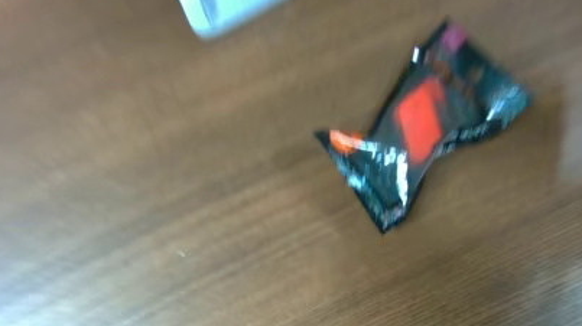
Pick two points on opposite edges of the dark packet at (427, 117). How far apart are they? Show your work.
Actual size ≈ 13.1 cm
Edge pixels: (349, 185), (491, 62)
Apparent size = √((491 - 349)² + (185 - 62)²) = 188 px
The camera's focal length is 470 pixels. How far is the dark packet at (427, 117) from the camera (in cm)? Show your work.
Distance = focal length · actual size / apparent size = 470 · 13.1 / 188 = 32.8 cm
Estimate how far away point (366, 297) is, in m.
0.306
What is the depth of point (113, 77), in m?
0.320
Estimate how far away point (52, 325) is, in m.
0.298
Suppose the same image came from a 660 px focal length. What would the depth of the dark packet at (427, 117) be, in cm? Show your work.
Distance = focal length · actual size / apparent size = 660 · 13.1 / 188 = 46.0 cm
